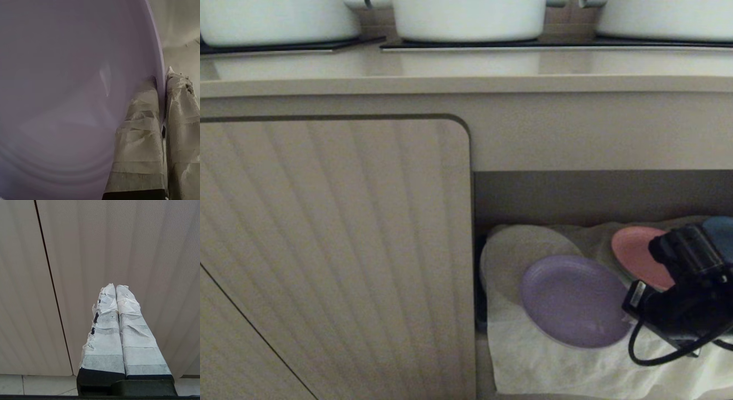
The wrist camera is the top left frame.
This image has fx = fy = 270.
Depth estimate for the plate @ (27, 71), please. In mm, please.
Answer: Maybe 206 mm.
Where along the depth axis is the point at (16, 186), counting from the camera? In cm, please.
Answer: Looks like 20.3 cm.
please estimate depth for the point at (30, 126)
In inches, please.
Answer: I'd say 8.5 in.
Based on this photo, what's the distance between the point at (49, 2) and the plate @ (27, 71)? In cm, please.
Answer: Just about 5.5 cm.
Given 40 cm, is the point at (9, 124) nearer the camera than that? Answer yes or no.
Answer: yes
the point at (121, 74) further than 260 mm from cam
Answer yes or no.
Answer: no
